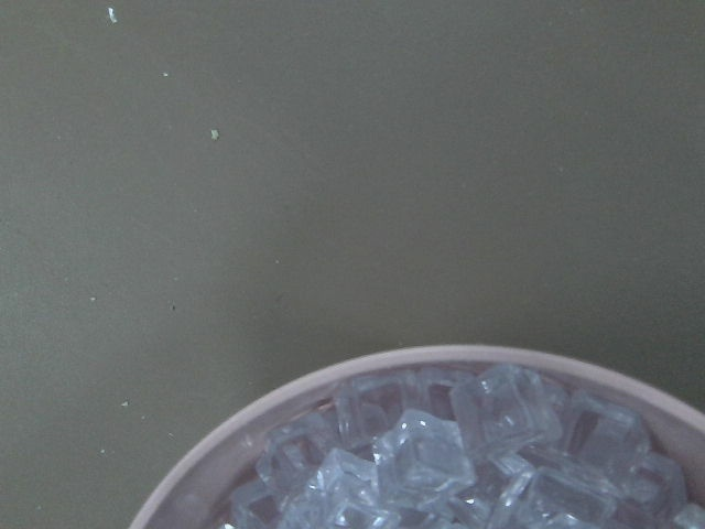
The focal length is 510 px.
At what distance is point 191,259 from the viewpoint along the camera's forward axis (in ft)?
0.750

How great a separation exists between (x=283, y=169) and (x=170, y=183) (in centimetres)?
5.2

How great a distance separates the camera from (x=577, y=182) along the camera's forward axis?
0.691 feet

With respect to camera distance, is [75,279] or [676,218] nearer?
[676,218]

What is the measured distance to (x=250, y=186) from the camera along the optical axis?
22.5 cm

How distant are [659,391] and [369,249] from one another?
0.425 ft

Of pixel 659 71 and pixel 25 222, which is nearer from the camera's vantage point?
pixel 659 71

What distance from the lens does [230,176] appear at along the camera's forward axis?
0.739ft

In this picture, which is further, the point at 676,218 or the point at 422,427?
the point at 676,218

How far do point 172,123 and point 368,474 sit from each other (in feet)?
0.550

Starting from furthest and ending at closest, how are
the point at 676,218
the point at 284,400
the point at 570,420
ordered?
the point at 676,218, the point at 284,400, the point at 570,420

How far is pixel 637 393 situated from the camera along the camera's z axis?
0.206m

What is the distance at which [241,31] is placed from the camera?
22.3cm

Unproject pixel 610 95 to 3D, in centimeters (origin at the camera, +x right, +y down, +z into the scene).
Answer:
(10.5, -7.0, 20.8)

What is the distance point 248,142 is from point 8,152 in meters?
0.114

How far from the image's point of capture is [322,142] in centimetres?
22.1

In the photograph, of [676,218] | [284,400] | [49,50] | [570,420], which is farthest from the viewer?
[49,50]

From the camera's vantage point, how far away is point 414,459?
0.534 feet

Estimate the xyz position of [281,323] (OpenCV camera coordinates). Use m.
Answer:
(-0.031, 0.025, 0.225)

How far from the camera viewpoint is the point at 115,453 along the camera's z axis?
0.235 metres

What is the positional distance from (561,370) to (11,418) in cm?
24.3

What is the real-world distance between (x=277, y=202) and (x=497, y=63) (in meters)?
0.109

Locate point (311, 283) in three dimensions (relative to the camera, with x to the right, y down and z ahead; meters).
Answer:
(-0.018, 0.007, 0.224)
